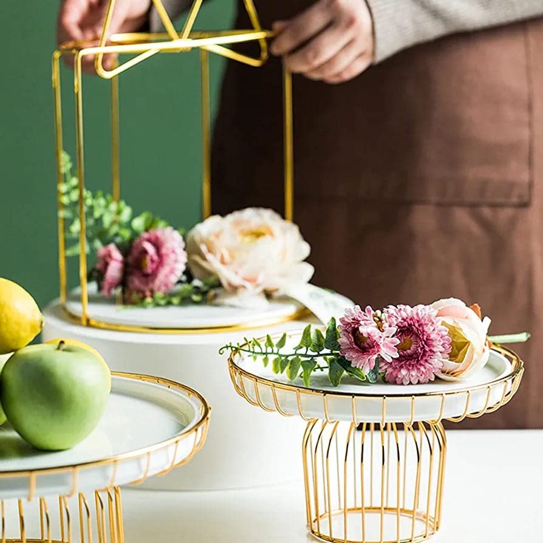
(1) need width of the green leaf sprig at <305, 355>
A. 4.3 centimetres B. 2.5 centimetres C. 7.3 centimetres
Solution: A
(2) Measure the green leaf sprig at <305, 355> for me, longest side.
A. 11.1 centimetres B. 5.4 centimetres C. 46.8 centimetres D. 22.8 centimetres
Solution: A
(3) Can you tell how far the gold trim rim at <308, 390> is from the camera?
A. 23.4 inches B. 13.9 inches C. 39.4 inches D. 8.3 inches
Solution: C
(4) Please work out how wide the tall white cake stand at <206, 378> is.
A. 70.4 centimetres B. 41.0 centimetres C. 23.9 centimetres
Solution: C
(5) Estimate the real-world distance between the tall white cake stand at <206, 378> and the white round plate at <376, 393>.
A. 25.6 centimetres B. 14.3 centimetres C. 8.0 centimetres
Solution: A
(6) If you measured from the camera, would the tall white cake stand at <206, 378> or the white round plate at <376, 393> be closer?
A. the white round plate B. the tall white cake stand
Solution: A
